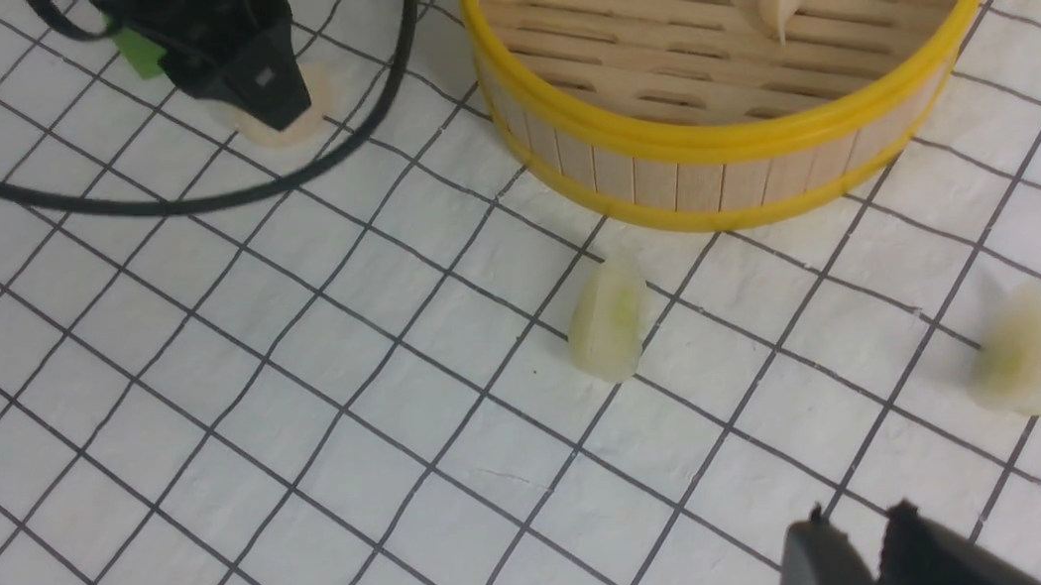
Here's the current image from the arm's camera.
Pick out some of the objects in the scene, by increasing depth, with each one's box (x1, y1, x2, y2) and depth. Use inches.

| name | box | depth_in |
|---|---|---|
| pale green vegetable piece | [569, 253, 646, 383] | 14.3 |
| yellow wooden basket | [462, 0, 979, 231] | 15.5 |

